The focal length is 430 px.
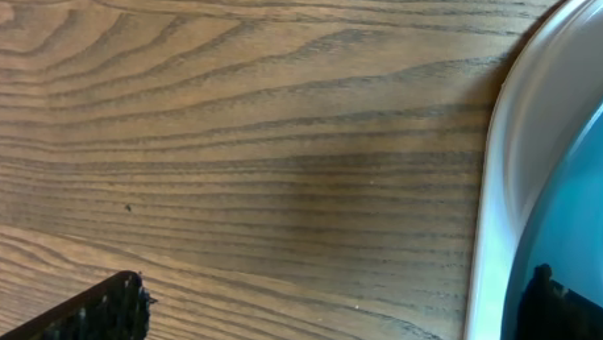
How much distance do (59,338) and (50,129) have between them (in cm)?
19.3

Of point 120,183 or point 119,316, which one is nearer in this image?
point 119,316

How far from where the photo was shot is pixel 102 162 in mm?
228

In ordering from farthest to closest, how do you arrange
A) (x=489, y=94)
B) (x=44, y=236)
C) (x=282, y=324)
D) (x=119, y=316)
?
(x=44, y=236), (x=282, y=324), (x=489, y=94), (x=119, y=316)

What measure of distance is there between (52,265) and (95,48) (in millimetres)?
122

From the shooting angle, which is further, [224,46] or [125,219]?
[125,219]

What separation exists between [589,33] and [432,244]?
10.0cm

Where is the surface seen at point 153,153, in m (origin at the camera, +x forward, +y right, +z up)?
(0.217, -0.072, 0.008)

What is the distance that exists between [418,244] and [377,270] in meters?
0.022

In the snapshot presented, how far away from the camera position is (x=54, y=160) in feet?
0.781

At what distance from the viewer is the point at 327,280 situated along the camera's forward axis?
0.198 m

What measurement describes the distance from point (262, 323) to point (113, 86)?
13.8 cm

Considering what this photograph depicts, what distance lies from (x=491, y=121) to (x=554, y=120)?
0.022 meters

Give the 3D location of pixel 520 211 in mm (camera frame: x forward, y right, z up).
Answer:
(148, 79, -15)

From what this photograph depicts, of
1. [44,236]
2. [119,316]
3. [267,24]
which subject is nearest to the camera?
[119,316]

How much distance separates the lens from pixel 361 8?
0.173 meters

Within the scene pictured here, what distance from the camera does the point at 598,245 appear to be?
119 mm

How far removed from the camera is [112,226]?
0.232m

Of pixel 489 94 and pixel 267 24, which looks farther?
pixel 267 24

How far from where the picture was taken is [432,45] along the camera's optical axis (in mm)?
167

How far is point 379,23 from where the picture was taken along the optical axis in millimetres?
172

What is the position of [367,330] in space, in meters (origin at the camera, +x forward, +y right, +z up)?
(0.196, 0.031, -0.072)

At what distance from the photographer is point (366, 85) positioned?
0.178 meters
